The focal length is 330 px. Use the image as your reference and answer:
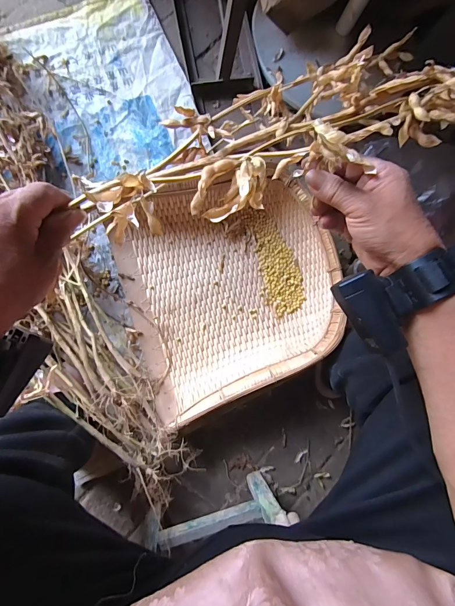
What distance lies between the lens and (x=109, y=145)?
2.386ft

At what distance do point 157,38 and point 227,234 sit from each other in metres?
0.49

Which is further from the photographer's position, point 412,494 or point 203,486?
point 203,486

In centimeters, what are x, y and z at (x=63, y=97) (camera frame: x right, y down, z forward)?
(-36.4, -45.7, 72.8)

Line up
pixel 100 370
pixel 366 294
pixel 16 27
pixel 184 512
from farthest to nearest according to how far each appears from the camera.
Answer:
pixel 16 27 → pixel 184 512 → pixel 100 370 → pixel 366 294

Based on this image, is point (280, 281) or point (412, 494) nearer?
point (412, 494)

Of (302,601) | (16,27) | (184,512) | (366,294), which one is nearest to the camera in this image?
(302,601)

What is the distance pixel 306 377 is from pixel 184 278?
0.34 meters

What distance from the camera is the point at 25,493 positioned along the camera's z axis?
0.31 metres

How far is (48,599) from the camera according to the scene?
287 millimetres

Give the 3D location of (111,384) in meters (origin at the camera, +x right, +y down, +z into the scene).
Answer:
(-0.205, 0.143, 0.578)

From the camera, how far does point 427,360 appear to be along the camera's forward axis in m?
0.26

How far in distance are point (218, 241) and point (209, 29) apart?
532mm

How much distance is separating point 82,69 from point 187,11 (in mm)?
295

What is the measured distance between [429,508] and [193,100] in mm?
800

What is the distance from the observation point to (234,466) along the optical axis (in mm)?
690

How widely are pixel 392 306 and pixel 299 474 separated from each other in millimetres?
572

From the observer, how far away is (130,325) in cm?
68.1

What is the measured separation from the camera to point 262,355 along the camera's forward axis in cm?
67.7

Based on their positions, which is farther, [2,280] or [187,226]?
[187,226]

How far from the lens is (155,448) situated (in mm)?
580

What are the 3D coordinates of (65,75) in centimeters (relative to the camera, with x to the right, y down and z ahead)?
(-35.9, -50.5, 72.6)

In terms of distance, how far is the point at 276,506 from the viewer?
56.3 cm
